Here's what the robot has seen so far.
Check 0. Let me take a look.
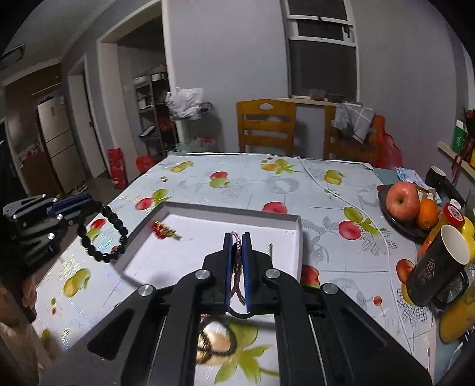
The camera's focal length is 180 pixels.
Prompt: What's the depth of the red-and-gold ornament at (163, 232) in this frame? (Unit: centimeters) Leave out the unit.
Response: 34.4

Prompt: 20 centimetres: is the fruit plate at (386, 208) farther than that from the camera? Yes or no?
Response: Yes

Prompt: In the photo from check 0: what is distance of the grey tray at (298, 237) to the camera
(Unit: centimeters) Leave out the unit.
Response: 28.5

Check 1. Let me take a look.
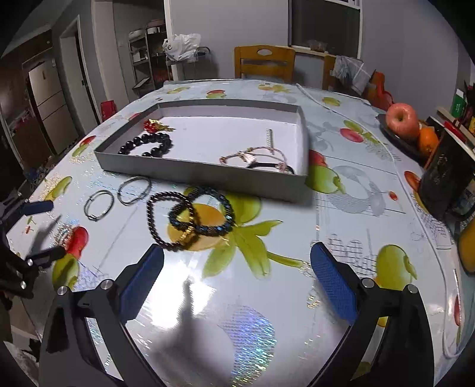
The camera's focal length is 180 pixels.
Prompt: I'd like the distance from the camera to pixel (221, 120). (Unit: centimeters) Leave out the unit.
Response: 31.5

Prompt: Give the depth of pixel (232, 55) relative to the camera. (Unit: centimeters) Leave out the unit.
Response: 106.3

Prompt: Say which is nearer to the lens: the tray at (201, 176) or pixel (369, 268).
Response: pixel (369, 268)

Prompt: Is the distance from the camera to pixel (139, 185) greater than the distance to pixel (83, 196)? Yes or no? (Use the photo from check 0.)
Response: Yes

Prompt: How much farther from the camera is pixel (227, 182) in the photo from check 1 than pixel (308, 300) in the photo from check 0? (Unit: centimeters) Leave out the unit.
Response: 11.7

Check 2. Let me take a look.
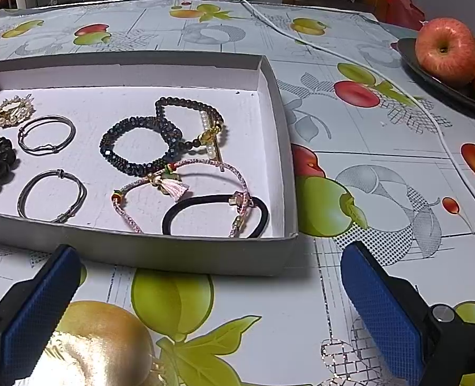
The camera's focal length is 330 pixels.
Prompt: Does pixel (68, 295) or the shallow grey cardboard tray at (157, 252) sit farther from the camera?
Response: shallow grey cardboard tray at (157, 252)

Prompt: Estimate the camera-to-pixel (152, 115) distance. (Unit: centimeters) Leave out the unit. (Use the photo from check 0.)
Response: 227.7

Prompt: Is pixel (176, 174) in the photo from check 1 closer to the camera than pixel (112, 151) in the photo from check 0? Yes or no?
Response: Yes

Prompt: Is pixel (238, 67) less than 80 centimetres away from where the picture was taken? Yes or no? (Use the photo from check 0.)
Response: No

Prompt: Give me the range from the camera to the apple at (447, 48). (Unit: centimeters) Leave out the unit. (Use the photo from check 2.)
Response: 30.0

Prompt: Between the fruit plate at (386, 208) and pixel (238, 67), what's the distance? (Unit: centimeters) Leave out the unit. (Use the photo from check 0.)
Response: 125.3

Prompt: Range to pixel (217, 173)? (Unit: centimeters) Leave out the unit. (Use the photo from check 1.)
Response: 17.4

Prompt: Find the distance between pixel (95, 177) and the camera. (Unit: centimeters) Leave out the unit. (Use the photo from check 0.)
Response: 262.1

